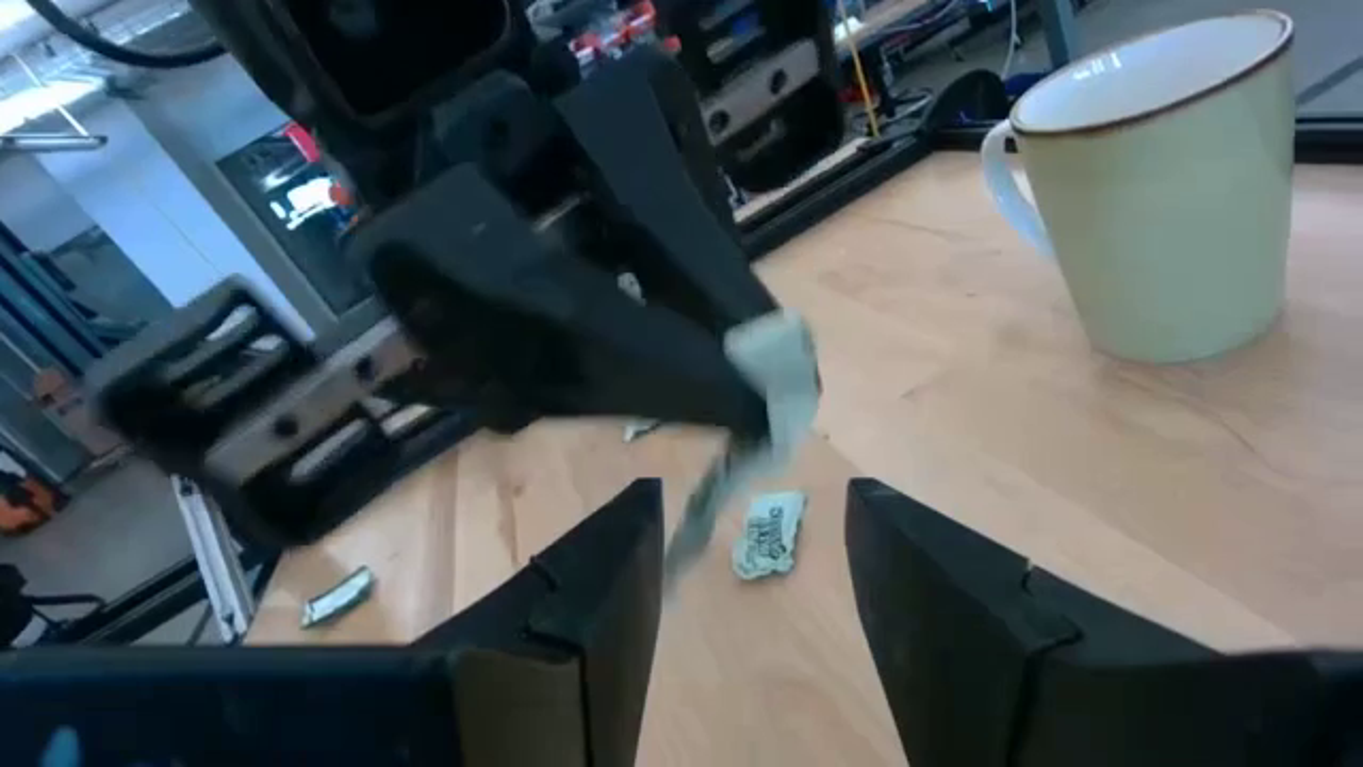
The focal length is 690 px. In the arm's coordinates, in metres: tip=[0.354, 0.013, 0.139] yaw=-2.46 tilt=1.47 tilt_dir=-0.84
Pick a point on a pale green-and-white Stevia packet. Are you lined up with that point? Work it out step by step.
Pale green-and-white Stevia packet: pixel (772, 371)
Going straight down, the gripper lands at: (749, 504)
Offset right in the image ~ 0.013 m
Offset up in the image ~ 0.003 m
Image right, in the arm's axes = (cos(yaw), sin(yaw)) = (cos(-2.46), sin(-2.46)) = (-0.777, -0.630)
Image up, in the arm's axes = (-sin(yaw), cos(yaw)) = (0.630, -0.777)
Move = offset right * image right + offset up * image up = 0.013 * (-0.777, -0.630) + 0.003 * (0.630, -0.777) = (-0.008, -0.011) m
Target = tip + move = (0.354, 0.013) + (-0.008, -0.011) = (0.346, 0.002) m
Length of the move = sqrt((-0.008)**2 + (-0.011)**2) = 0.014 m
Lined up (within 0.02 m)? 0.014 < 0.02, so yes
